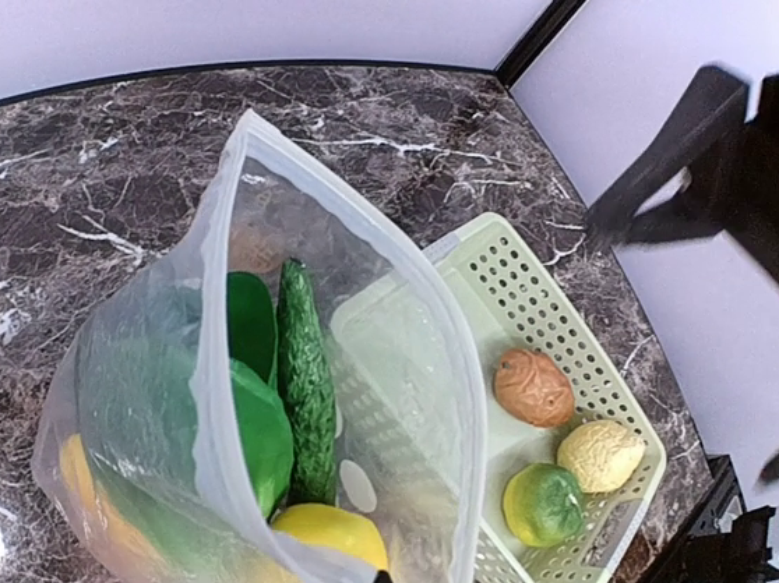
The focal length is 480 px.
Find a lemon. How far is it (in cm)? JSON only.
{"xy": [542, 498], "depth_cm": 34.9}
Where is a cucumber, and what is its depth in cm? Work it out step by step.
Pixel: (303, 370)
Edges: (278, 384), (331, 380)
Span in pixels = sqrt((331 - 278)^2 + (384 - 380)^2) = 53 px
Actual span: about 2.2 cm
Distance from the camera = focal length * actual span / span in pixels = 480 * 2.2 / 53 = 19.9 cm
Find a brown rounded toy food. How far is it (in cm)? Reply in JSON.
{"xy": [533, 389], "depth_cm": 39.1}
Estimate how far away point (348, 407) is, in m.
0.210
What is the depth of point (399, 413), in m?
0.193
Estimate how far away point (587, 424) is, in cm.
40.7
